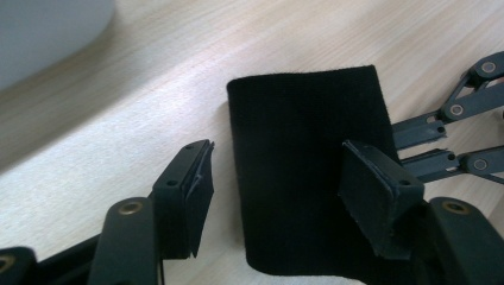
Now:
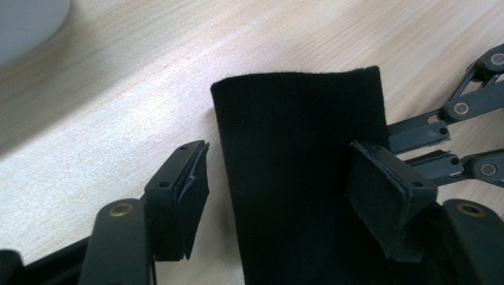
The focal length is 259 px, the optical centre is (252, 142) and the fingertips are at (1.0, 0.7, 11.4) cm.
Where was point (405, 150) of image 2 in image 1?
[406, 146]
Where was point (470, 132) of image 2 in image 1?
[466, 131]
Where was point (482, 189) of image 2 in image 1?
[476, 183]
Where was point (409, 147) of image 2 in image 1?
[410, 144]
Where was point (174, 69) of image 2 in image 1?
[200, 69]
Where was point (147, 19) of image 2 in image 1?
[178, 24]
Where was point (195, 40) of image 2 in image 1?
[220, 44]
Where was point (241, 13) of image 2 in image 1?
[260, 21]
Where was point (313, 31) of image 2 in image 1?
[324, 38]
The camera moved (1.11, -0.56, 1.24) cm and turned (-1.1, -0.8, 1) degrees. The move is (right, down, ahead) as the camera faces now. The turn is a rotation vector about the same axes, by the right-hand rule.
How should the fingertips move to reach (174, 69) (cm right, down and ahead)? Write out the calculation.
In image 1: (200, 69)
Lens distortion: small
Corrected for the turn = (200, 69) rotated by (1.1, 0.8, -1) degrees = (202, 65)
Shift in x = 202 - 174 = 28 px
Pixels from centre = 202 - 252 = -50 px
Depth = (focal length * move right - pixels from centre * move ahead) / shift = (259 * 1.11 - (-50) * 1.24) / 28 = (287.49 - (-62)) / 28 = 349.49 / 28 = 12.5 cm
Right of the camera = (x - centre x) * depth / focal length = (174 - 252) * 12.5 / 259 = -3.8 cm
Down from the camera = (y - centre y) * depth / focal length = (69 - 142) * 12.5 / 259 = -3.5 cm
Offset = (right, down, depth) - fingertips = (-3.8, -3.5, 12.5) - (1.0, 0.7, 11.4) = (-4.8, -4.2, 1.1) cm
Between the fingers? no
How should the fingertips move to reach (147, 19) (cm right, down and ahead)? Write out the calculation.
In image 1: (178, 24)
Lens distortion: small
Corrected for the turn = (178, 24) rotated by (1.1, 0.8, -1) degrees = (179, 20)
Shift in x = 179 - 147 = 32 px
Pixels from centre = 179 - 252 = -73 px
Depth = (focal length * move right - pixels from centre * move ahead) / shift = (259 * 1.11 - (-73) * 1.24) / 32 = (287.49 - (-90.52)) / 32 = 378.01 / 32 = 11.8 cm
Right of the camera = (x - centre x) * depth / focal length = (147 - 252) * 11.8 / 259 = -4.8 cm
Down from the camera = (y - centre y) * depth / focal length = (19 - 142) * 11.8 / 259 = -5.6 cm
Offset = (right, down, depth) - fingertips = (-4.8, -5.6, 11.8) - (1.0, 0.7, 11.4) = (-5.8, -6.3, 0.4) cm
Between the fingers? no
